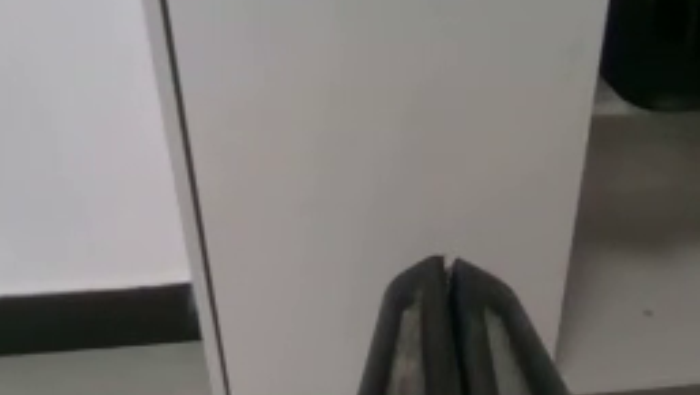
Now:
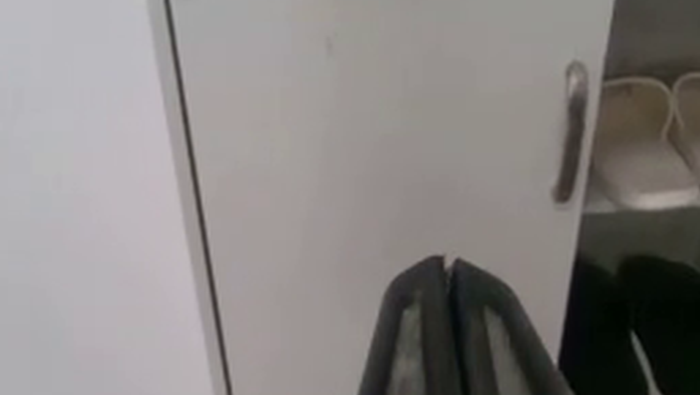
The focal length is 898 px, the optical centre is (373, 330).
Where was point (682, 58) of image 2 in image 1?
out of view
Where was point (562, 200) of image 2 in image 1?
out of view
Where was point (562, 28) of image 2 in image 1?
out of view
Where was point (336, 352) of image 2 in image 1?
out of view
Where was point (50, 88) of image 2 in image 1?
out of view
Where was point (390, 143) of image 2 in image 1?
out of view
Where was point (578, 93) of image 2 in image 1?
out of view
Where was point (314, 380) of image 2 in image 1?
out of view
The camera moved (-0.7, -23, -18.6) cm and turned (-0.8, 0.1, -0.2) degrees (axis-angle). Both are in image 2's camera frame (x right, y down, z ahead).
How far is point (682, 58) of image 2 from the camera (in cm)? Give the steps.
Same point in image 1: out of view, so can't triangulate
Depth by eye ≈ 83.8 cm
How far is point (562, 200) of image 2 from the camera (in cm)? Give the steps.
Same point in image 1: out of view, so can't triangulate
Depth by eye ≈ 56.6 cm
